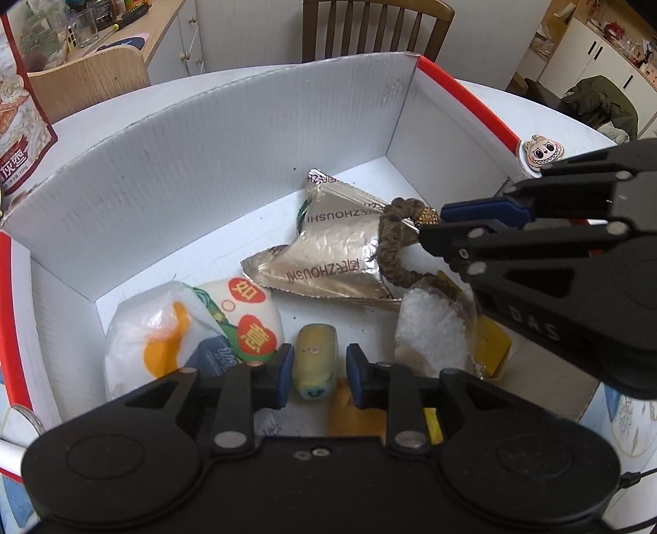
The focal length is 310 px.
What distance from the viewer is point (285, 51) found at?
2.667ft

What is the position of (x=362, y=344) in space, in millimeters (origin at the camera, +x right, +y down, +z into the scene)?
(26, 41, 194)

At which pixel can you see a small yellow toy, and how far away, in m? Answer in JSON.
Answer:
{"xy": [315, 353], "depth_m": 0.157}

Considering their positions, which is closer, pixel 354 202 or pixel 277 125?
pixel 277 125

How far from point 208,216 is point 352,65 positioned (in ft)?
0.456

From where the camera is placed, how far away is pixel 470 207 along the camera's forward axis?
142mm

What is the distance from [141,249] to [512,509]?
0.223 metres

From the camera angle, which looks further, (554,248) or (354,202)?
(354,202)

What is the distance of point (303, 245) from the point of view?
17.5 centimetres

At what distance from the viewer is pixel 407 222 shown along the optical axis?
173mm

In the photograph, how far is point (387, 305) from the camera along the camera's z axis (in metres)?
0.171

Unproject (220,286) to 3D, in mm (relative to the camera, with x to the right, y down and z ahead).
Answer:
(-56, 3, 163)

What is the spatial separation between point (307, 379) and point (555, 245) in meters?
0.124

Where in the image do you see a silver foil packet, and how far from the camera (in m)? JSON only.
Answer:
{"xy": [341, 255], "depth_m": 0.171}

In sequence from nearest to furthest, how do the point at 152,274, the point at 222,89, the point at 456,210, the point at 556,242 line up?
the point at 556,242 → the point at 222,89 → the point at 456,210 → the point at 152,274

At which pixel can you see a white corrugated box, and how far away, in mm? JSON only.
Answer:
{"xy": [246, 144], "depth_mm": 168}

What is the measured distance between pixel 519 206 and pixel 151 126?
0.180m

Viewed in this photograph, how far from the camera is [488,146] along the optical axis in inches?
6.25

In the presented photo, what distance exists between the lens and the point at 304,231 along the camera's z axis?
0.179 metres

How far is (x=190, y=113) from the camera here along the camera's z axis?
128 mm
